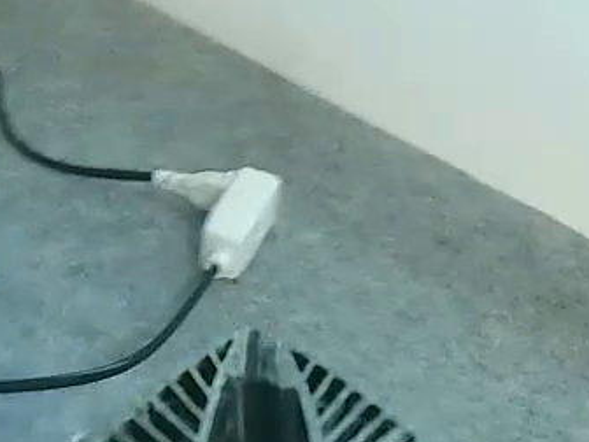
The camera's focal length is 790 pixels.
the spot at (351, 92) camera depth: 52.3 centimetres
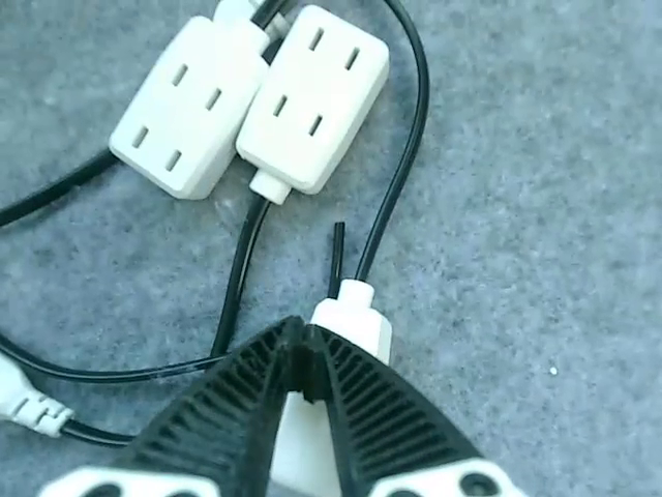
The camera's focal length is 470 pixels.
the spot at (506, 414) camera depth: 13.8 centimetres
